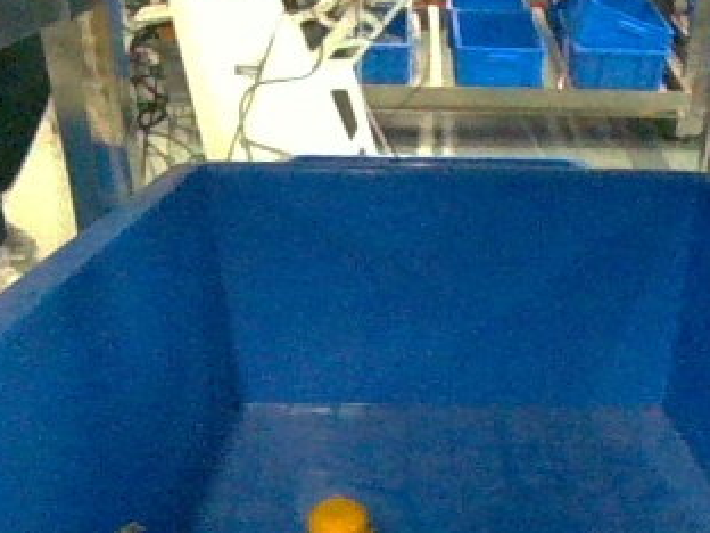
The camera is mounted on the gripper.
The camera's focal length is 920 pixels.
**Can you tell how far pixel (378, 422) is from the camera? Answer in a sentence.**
The camera sees pixel (378, 422) at a depth of 616 mm.

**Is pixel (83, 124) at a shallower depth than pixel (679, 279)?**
No.

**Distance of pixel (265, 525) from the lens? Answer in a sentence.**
Looking through the camera, pixel (265, 525) is about 504 mm away.

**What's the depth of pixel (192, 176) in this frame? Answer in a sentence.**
Pixel (192, 176) appears at a camera distance of 584 mm.

